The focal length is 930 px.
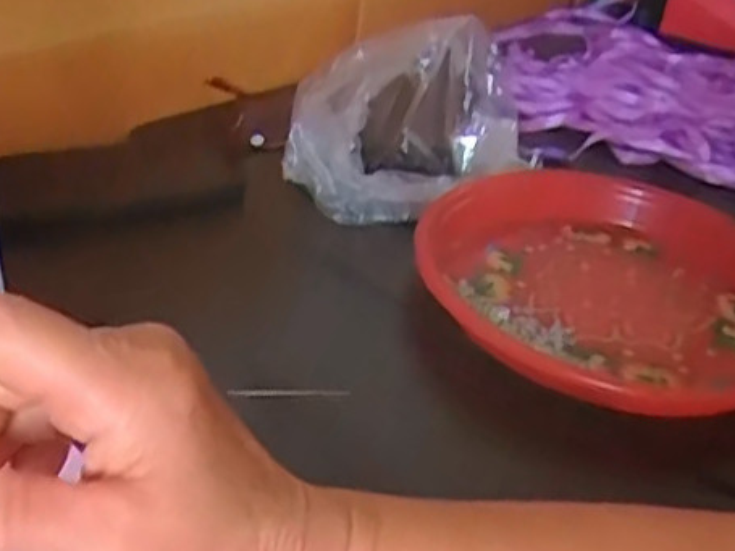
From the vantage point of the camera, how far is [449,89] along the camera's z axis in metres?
0.621

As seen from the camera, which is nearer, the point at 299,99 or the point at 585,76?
the point at 299,99

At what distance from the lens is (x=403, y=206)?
598 mm

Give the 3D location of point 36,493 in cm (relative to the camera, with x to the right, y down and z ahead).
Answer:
(-8.4, 5.5, 23.6)

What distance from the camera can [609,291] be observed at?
560 mm

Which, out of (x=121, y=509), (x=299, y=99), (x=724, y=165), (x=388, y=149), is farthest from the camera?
(x=724, y=165)

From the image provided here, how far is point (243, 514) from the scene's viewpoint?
9.67 inches

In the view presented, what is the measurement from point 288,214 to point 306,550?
1.154ft

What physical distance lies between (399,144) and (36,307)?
0.439 m

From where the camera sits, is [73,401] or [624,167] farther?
[624,167]

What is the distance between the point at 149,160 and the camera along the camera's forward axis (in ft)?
2.150

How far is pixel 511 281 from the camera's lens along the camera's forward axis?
0.563 metres

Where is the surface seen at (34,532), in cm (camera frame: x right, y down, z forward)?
(-8.3, 6.4, 23.2)

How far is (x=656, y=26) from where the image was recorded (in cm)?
89.4

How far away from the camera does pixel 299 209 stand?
1.953 feet

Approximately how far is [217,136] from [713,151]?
1.277 feet

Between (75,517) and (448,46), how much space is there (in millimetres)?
446

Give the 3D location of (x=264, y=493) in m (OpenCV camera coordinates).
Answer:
(-0.028, 0.060, 0.254)

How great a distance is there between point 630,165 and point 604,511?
46.0 centimetres

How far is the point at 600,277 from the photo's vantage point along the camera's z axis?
0.572 m

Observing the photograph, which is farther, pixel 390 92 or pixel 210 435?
pixel 390 92

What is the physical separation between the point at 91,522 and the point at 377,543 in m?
0.084

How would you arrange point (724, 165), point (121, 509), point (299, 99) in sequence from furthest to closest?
point (724, 165) > point (299, 99) > point (121, 509)
